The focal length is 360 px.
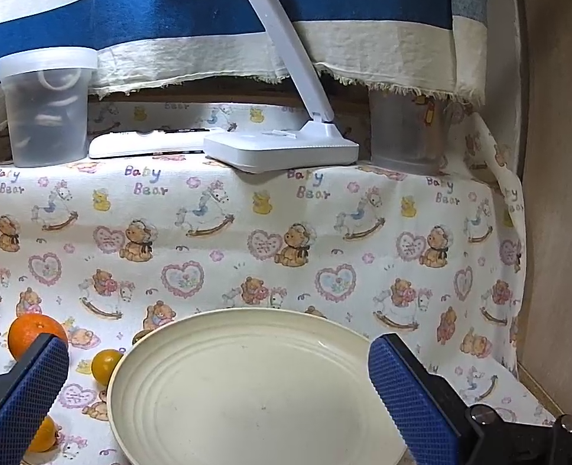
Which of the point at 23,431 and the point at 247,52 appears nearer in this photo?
the point at 23,431

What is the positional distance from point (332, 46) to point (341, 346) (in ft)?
0.797

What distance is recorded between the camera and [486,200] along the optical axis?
0.331 meters

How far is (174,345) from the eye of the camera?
0.862 ft

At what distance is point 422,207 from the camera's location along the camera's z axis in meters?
0.316

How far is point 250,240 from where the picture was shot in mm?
301

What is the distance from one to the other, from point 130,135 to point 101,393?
23.5 cm

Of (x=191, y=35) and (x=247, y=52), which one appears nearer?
(x=191, y=35)

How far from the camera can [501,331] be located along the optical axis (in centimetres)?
32.3

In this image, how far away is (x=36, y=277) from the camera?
0.280m

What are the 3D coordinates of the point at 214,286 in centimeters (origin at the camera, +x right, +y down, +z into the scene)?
(-6.0, 4.6, 30.4)

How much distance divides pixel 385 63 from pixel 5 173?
33.8 cm

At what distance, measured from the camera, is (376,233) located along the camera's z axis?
0.316 metres

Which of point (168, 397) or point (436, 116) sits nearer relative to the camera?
point (168, 397)

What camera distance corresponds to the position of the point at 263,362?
0.270 meters

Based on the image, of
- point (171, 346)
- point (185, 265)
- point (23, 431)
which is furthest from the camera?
point (185, 265)

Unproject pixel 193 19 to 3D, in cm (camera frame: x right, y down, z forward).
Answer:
(-8.3, -21.1, 30.6)

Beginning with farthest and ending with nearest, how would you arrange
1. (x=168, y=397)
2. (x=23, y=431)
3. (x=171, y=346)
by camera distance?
(x=171, y=346) > (x=168, y=397) > (x=23, y=431)

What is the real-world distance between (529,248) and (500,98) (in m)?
0.165

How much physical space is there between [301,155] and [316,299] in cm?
12.4

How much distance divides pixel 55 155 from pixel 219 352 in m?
0.226

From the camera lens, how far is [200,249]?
29.6cm

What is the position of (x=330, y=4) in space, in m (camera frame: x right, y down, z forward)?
(0.043, -0.180, 0.249)
